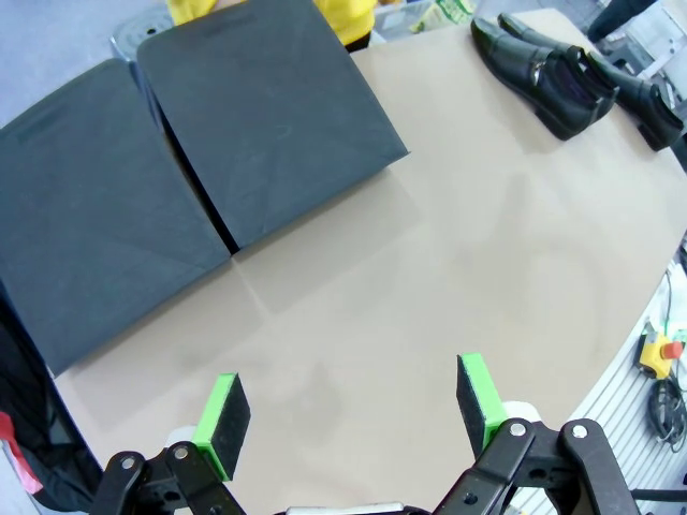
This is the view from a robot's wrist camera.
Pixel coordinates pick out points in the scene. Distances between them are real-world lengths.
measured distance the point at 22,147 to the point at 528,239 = 0.615 metres.
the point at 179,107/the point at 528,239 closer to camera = The point at 179,107.
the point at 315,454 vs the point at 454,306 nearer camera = The point at 315,454.
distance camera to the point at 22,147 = 0.275 metres.
